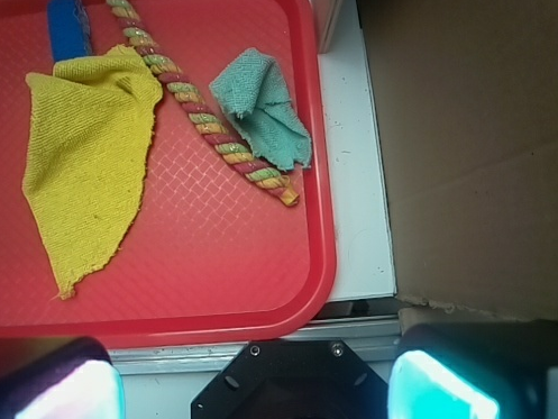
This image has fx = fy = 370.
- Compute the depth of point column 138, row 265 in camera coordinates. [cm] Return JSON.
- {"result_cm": 29.1}
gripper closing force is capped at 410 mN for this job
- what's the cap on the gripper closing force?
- 410 mN
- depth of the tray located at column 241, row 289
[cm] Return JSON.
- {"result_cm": 29.7}
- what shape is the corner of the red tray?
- it's rounded.
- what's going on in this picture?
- a red tray holds a yellow cloth, a teal cloth, a twisted multicolored stick and part of something blue, with brown cardboard off to the right and a gripper at the bottom.
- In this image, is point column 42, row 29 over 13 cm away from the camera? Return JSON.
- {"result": true}
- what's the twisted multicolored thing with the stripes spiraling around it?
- a twisted rope-like stick
